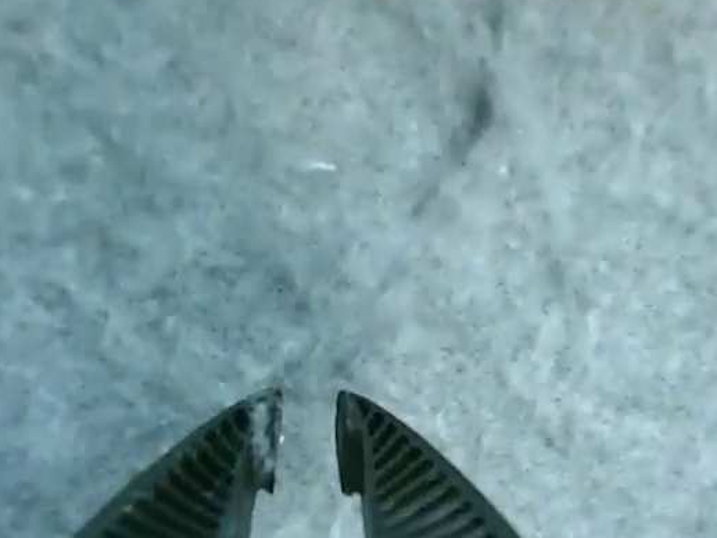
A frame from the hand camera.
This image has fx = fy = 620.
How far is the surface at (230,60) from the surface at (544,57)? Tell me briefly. The distance is about 7.2 centimeters.
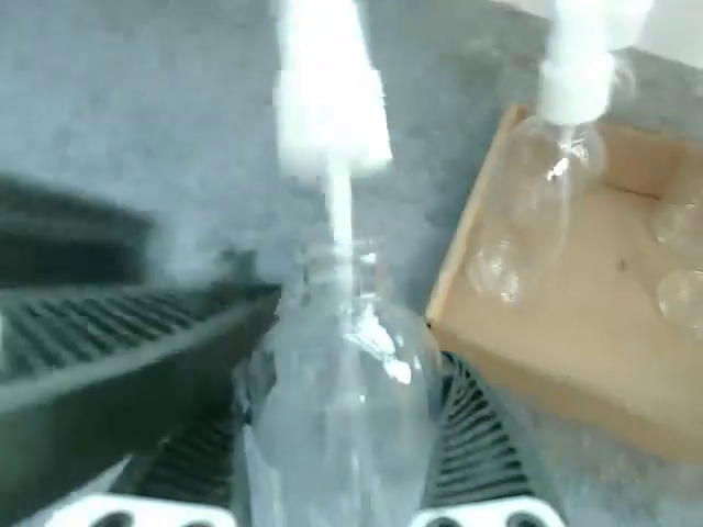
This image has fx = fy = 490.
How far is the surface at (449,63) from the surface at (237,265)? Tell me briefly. The distance is about 22.5 centimeters.
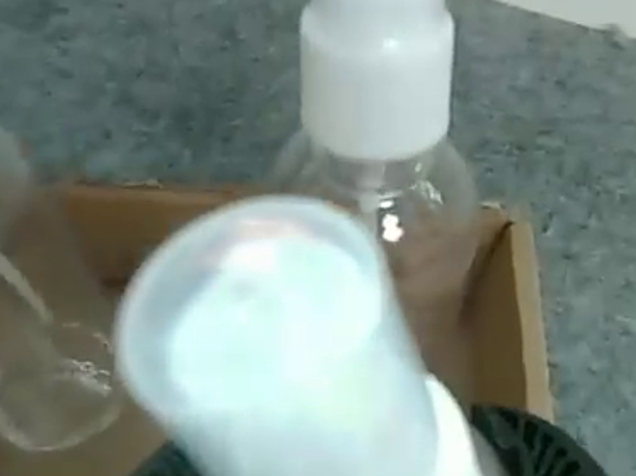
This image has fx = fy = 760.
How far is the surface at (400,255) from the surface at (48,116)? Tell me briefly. The distance is about 16.9 centimeters.
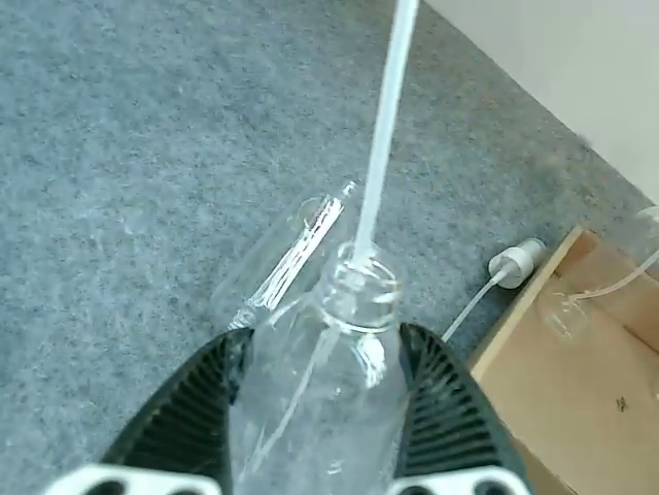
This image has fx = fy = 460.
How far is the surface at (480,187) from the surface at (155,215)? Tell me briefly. The distance is about 23.1 centimeters.
